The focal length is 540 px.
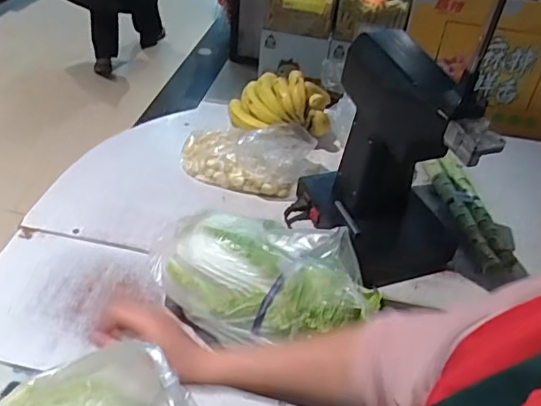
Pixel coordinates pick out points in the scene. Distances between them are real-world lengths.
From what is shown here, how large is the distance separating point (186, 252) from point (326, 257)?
21.0 centimetres

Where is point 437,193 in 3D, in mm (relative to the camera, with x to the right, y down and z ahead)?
(347, -19, 1124)

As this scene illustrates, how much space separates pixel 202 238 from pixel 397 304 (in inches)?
14.21

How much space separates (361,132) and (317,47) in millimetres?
1856

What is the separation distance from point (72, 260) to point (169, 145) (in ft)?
1.522

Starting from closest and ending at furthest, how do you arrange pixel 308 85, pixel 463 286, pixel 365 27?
pixel 463 286, pixel 308 85, pixel 365 27

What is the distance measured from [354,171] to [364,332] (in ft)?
1.561

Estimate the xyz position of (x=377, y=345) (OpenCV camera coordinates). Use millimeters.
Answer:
(101, 134, 508)

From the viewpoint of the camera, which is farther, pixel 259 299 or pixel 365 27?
pixel 365 27

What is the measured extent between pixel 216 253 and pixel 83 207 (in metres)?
0.376

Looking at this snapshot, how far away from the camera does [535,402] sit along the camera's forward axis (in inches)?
9.54

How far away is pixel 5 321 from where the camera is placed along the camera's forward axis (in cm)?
83.1

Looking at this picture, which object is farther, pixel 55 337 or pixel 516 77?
pixel 516 77

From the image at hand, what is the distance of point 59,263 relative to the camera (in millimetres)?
924

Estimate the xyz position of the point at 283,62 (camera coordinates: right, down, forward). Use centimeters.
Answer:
(6.9, -73.6, 282.0)

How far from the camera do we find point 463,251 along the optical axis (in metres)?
0.975

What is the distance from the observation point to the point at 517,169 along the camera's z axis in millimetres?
1236

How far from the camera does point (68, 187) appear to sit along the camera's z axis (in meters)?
1.096

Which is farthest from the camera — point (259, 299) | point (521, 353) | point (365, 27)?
point (365, 27)

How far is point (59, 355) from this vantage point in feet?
2.661

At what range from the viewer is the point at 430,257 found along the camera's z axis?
0.972m

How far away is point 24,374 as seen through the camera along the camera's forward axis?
0.611 meters

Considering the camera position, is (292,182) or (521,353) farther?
(292,182)
